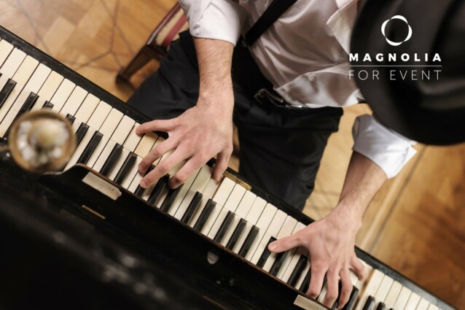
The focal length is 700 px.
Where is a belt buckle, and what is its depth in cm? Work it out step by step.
Position in the image: (270, 98)
Opposite edges: (256, 93), (286, 104)
Size in the image = √((286 − 256)² + (104 − 93)²) = 32 px
Physical size ≈ 6.9 cm
Distance = focal length × physical size / size in the image = 700 × 6.9 / 32 = 150.9 cm
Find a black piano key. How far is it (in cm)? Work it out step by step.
Position in the image: (25, 108)
Opposite edges: (4, 136), (35, 94)
Size in the image = √((35 − 4)² + (136 − 94)²) = 52 px
Physical size ≈ 9.1 cm
Distance = focal length × physical size / size in the image = 700 × 9.1 / 52 = 122.5 cm
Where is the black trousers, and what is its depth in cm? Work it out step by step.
Position in the image: (256, 121)
Opposite edges: (159, 67), (318, 166)
Size in the image = √((318 − 159)² + (166 − 67)²) = 187 px
Physical size ≈ 42.1 cm
Distance = focal length × physical size / size in the image = 700 × 42.1 / 187 = 157.6 cm
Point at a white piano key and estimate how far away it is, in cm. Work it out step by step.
Position in the image: (106, 134)
Opposite edges: (90, 166), (117, 110)
Size in the image = √((117 − 90)² + (166 − 110)²) = 62 px
Physical size ≈ 11.3 cm
Distance = focal length × physical size / size in the image = 700 × 11.3 / 62 = 127.6 cm
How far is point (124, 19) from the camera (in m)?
1.884
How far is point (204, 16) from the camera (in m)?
1.323
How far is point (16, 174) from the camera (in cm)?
113.0
